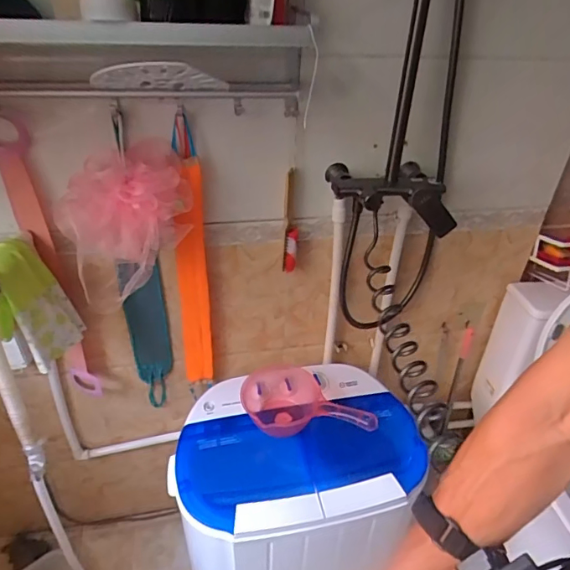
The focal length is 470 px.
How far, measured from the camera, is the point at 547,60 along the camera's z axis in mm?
839

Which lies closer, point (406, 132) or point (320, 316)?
point (406, 132)

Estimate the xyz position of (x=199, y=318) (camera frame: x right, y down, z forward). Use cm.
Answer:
(-17.0, 6.6, 94.4)

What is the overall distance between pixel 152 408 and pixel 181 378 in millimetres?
102

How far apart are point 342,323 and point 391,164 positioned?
396 millimetres

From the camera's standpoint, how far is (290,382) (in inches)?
39.26

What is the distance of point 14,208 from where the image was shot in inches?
30.29

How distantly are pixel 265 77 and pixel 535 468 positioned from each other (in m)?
0.63

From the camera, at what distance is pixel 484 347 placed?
1218 millimetres

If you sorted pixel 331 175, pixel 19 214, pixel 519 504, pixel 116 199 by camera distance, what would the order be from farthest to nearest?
pixel 331 175 > pixel 19 214 > pixel 116 199 > pixel 519 504

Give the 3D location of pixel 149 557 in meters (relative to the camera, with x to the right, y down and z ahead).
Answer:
(-0.347, 0.699, 1.207)

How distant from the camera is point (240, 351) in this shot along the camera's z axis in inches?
40.85

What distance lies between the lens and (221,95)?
2.173 feet

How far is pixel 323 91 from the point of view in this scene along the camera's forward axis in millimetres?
717

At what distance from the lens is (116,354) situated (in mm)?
985

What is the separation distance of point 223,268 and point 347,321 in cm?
30.1

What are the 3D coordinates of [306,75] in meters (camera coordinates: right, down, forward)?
(0.030, -0.299, 0.670)

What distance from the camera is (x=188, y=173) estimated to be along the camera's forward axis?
0.74 meters

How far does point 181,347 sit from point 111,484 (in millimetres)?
462

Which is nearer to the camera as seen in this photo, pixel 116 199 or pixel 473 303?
pixel 116 199

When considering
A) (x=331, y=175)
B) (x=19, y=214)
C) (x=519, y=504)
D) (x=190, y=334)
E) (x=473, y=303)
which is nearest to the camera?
(x=519, y=504)

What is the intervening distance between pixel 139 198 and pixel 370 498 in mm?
640

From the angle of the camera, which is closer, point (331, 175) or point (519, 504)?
point (519, 504)
